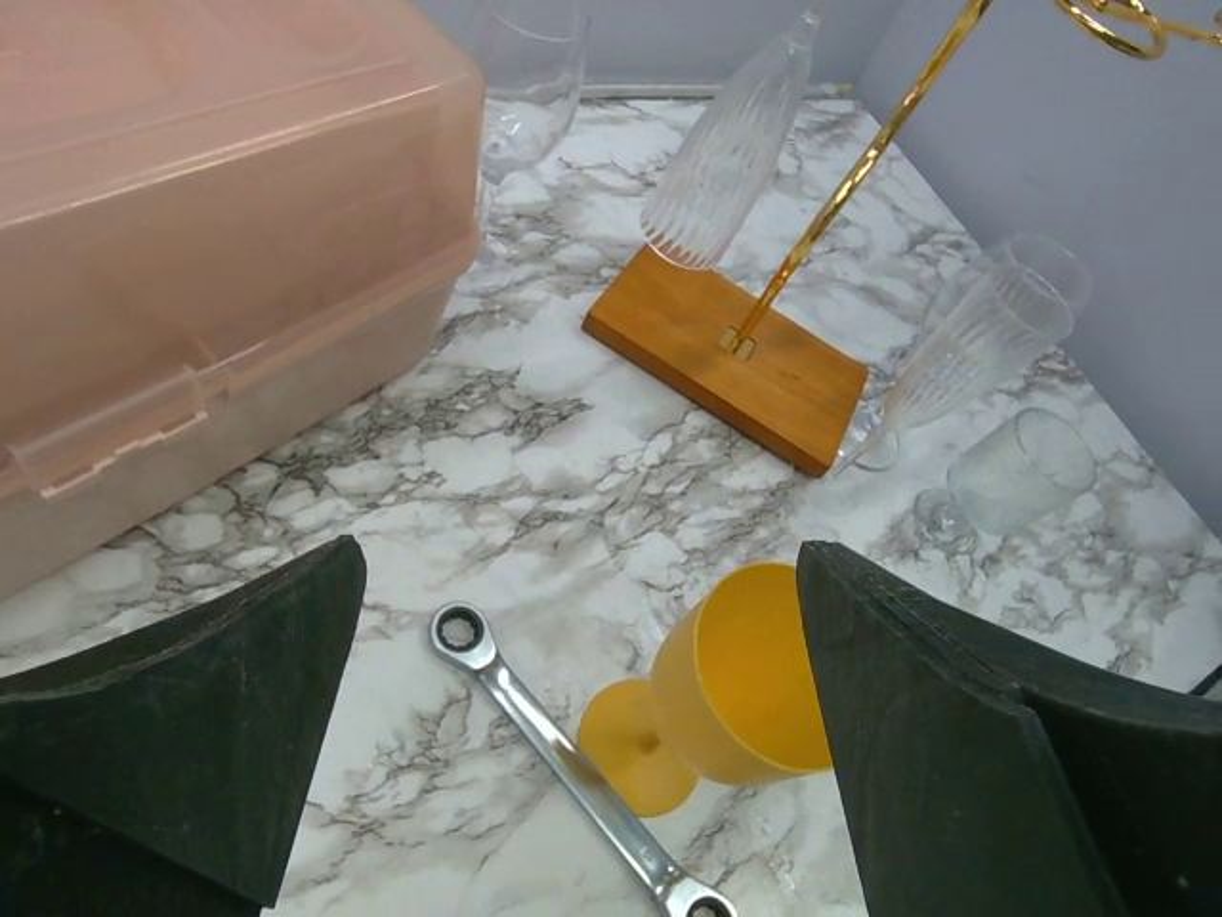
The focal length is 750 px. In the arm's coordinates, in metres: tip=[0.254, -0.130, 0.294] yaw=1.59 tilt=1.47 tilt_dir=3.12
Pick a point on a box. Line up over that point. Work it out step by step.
Box: at (239, 234)
Spot straight below the gripper: (410, 800)
Error right in the image: about -0.114 m
Error up in the image: about 0.170 m
Image right, in the arm's axes = (cos(yaw), sin(yaw)) = (cos(1.59), sin(1.59)) = (-0.019, 1.000)
Image up, in the arm's axes = (-sin(yaw), cos(yaw)) = (-1.000, -0.019)
Move = error right * image right + error up * image up = -0.114 * (-0.019, 1.000) + 0.170 * (-1.000, -0.019) = (-0.168, -0.117) m
Target = tip + move = (0.254, -0.130) + (-0.168, -0.117) = (0.086, -0.247) m
Distance to move = sqrt((-0.168)^2 + (-0.117)^2) = 0.205 m
Lined up to begin with (within 0.02 m)? 0.205 >= 0.02, so no
